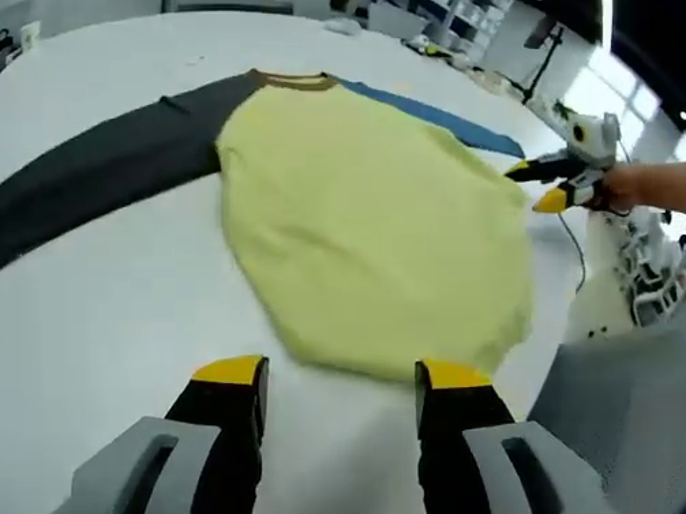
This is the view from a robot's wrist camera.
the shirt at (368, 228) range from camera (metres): 0.21
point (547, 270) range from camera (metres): 0.28
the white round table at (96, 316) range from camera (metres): 0.11
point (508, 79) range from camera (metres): 1.44
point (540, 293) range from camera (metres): 0.25
